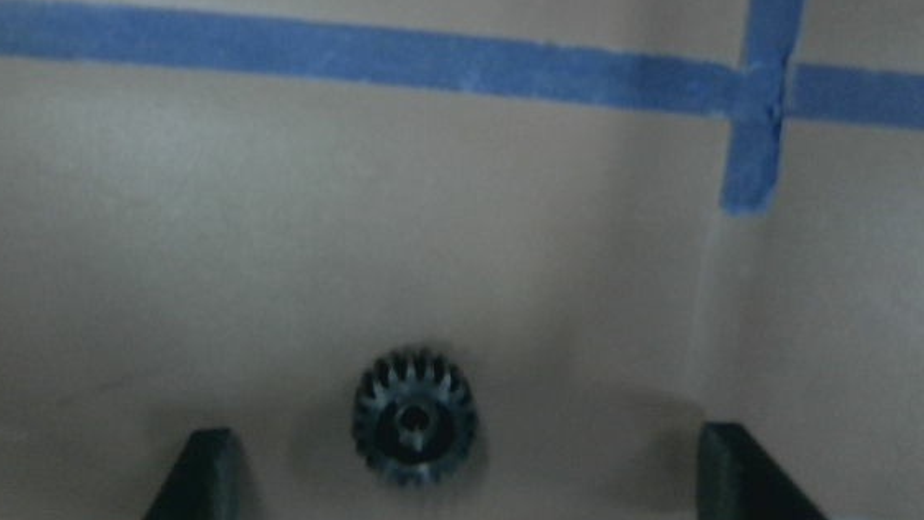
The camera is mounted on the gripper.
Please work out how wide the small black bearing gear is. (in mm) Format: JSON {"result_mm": 22}
